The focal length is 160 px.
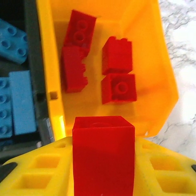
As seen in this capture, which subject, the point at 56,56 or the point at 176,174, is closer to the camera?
the point at 176,174

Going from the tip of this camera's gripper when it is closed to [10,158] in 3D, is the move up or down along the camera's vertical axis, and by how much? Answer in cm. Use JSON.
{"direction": "down", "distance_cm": 2.9}

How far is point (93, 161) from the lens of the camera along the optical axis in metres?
0.075

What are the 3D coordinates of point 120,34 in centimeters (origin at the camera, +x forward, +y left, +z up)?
(23.4, -3.3, 9.4)

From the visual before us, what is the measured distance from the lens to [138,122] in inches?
7.12

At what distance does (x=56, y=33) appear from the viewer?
21.0 cm

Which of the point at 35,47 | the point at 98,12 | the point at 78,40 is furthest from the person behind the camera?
the point at 98,12

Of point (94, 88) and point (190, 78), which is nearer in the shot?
point (94, 88)

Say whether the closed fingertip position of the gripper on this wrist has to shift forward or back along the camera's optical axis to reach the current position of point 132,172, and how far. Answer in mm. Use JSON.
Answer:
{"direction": "back", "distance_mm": 19}

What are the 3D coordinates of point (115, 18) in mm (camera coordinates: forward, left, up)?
(226, -25, 114)

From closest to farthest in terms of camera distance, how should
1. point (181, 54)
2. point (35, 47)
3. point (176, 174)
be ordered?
point (176, 174), point (35, 47), point (181, 54)

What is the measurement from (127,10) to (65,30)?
86 millimetres

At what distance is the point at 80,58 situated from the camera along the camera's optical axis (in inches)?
7.21

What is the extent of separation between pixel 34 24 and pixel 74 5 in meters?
0.081

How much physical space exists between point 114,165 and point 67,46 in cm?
15.2

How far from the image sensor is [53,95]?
0.423 ft

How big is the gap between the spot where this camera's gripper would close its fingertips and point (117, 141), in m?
0.022

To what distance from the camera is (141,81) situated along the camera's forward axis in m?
0.199

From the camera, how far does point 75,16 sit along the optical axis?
19.7 cm

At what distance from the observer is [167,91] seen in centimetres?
15.7

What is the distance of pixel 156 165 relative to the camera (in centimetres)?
7.1

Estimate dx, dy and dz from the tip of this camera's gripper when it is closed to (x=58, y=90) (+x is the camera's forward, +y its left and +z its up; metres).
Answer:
(0.033, 0.035, 0.036)

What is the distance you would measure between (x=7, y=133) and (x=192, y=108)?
258mm

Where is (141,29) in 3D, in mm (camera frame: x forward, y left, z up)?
(185, -51, 80)

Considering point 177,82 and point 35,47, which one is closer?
point 35,47

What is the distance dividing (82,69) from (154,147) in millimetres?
127

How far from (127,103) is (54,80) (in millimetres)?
123
